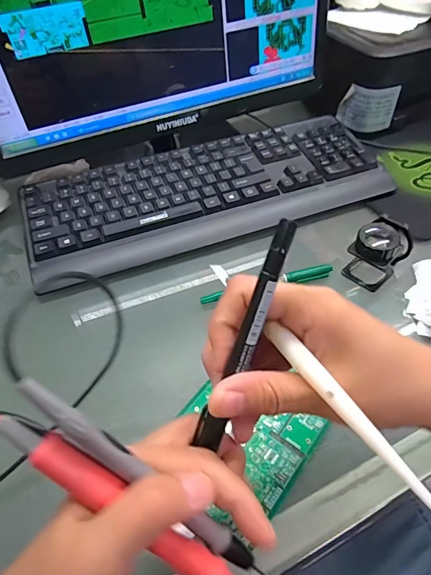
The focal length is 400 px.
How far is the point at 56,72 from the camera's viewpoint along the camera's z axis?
770 millimetres

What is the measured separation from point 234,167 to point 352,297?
216mm

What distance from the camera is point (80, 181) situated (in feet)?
1.584

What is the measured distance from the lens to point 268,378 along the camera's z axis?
183 mm

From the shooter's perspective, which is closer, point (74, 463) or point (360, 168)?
point (74, 463)

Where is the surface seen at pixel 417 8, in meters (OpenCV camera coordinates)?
(0.286, -0.396, 0.563)

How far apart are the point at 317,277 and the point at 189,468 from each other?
0.938 ft

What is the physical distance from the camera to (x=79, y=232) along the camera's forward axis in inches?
17.06

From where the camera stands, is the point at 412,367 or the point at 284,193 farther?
the point at 284,193

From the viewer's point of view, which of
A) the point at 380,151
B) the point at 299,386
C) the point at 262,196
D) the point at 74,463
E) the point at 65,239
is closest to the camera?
the point at 74,463

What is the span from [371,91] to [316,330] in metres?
0.494

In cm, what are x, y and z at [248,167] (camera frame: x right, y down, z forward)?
(4.1, -15.0, 49.7)

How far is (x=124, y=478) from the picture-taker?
16.2 cm

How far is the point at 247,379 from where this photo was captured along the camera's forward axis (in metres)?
0.181

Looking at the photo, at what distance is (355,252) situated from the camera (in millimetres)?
393

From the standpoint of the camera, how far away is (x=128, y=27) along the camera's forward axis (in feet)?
1.396

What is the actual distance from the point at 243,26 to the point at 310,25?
0.312ft

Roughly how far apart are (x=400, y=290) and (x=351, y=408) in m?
0.274

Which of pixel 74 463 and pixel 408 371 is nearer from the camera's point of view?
pixel 74 463

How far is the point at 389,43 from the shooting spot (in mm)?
523

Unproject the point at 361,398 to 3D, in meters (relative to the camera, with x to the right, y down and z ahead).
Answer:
(0.067, 0.051, 0.183)

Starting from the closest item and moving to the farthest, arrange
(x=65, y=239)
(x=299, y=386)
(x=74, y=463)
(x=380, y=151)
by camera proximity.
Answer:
(x=74, y=463)
(x=299, y=386)
(x=65, y=239)
(x=380, y=151)

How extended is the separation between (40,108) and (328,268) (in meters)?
0.677
